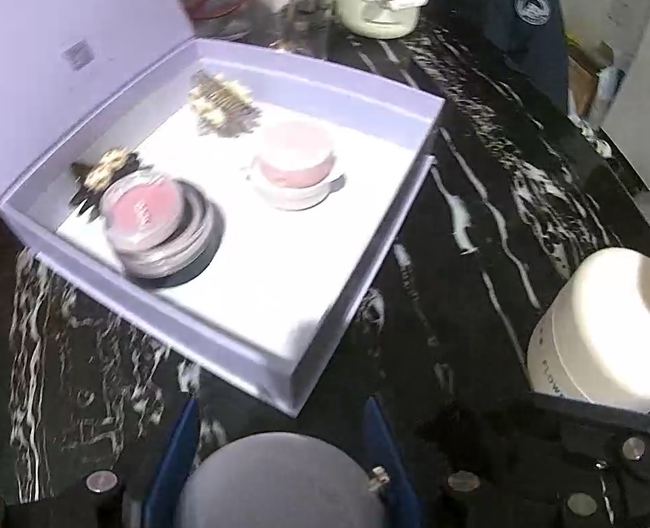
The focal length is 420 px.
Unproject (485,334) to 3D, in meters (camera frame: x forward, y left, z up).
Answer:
(0.241, -0.100, -0.042)

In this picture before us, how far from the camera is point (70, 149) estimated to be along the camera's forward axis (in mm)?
252

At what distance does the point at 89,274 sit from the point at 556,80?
68.5cm

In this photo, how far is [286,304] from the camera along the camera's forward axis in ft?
0.80

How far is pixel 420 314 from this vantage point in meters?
0.25

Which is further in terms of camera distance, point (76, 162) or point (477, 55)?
point (477, 55)

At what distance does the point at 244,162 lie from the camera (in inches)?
12.15

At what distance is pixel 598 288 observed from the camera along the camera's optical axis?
10.4 centimetres

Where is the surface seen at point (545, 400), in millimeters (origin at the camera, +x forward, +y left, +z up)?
(116, -72, -42)

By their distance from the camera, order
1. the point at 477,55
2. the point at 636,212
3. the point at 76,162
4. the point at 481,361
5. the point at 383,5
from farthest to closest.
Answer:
the point at 477,55, the point at 383,5, the point at 636,212, the point at 76,162, the point at 481,361

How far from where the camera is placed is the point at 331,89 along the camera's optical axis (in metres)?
0.31

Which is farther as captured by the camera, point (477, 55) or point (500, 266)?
point (477, 55)

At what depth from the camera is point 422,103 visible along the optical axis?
285mm

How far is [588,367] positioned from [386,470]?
6.7 cm

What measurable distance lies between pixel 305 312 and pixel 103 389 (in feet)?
0.42

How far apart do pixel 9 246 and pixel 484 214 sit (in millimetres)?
373

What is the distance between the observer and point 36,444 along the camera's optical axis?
0.19m

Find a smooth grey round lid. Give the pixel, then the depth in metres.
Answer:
(279, 525), 0.075 metres
